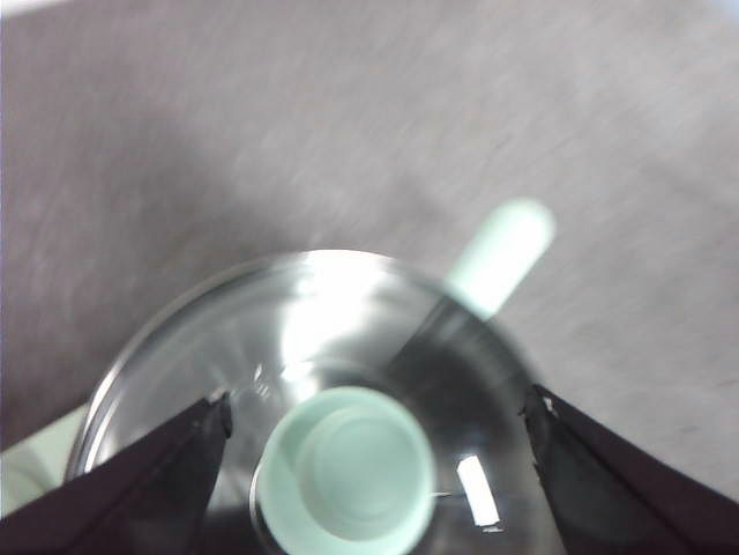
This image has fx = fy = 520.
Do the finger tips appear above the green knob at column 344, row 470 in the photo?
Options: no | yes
yes
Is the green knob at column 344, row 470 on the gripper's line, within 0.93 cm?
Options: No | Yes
No
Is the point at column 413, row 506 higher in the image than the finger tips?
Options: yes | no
no
